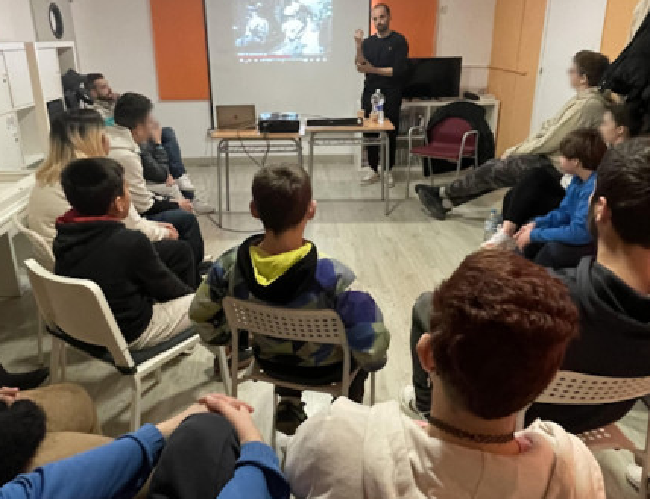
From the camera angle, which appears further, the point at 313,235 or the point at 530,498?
the point at 313,235

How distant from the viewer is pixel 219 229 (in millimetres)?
4292

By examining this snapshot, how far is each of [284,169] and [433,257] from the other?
2.34 meters

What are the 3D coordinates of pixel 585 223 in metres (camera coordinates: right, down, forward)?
(1.20, -0.12, 2.59)

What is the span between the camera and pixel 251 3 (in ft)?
19.9

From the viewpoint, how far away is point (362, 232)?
166 inches

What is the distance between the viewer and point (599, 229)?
1.41 meters

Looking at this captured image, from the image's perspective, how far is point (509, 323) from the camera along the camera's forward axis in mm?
706

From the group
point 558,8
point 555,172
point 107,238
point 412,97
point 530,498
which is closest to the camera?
point 530,498

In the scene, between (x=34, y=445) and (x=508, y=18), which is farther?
(x=508, y=18)

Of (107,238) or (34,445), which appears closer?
(34,445)

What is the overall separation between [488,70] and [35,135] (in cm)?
506

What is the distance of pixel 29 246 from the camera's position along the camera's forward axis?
10.5 ft

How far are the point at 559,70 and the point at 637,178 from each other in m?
4.19

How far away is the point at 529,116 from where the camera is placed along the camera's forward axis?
5590mm

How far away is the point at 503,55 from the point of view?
6.17 m

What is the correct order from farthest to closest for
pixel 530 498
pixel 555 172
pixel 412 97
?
pixel 412 97 > pixel 555 172 > pixel 530 498

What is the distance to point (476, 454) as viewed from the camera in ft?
2.44

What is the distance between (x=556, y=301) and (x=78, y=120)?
242cm

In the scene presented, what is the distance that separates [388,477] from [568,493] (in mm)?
238

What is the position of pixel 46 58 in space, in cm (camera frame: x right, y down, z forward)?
(-192, -131, 361)

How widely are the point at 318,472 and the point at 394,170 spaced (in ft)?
18.3

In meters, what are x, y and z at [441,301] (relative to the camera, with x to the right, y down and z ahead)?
(0.16, 0.07, 0.77)
